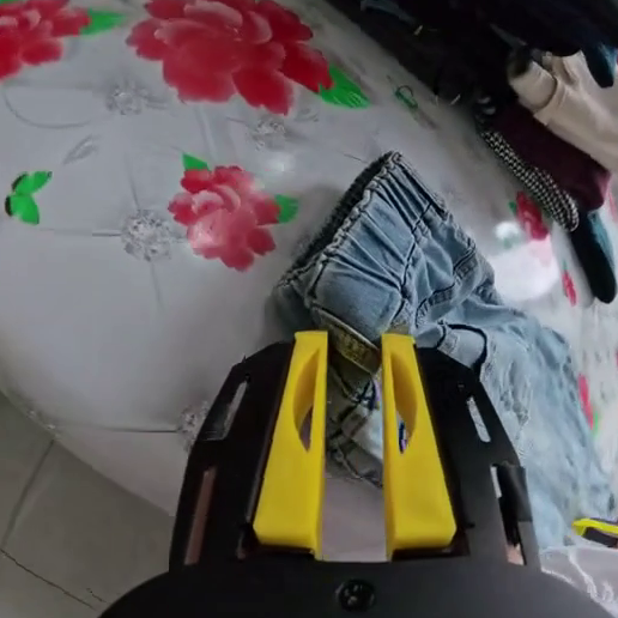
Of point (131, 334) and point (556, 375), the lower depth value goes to point (131, 334).
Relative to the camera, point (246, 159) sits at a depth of 8.3 in.
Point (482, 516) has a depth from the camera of 2.2 in.
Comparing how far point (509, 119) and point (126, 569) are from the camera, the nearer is point (126, 569).
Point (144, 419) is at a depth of 5.8 in.
